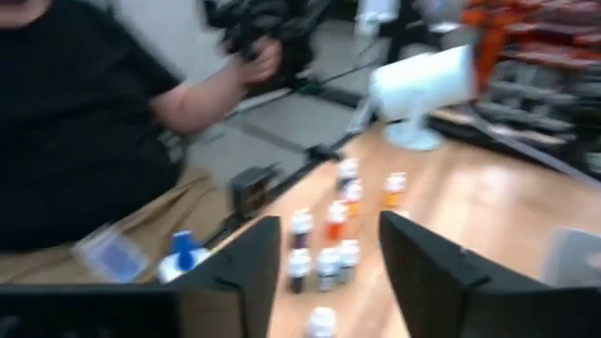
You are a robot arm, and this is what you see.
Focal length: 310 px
Is the black shirt at pixel x=76, y=132 in excess of 1m from the lens?
No.

For this image, determine the depth of point x=266, y=152. Report lengths in metres. Leave out the unit.
2.079

Hey, which is nearer the camera, point x=147, y=70 or point x=547, y=238?
point x=547, y=238

Distance from camera to point x=200, y=221 minus distance to point x=17, y=147: what is it? Report lengths in metres. Leave out the unit.
0.180

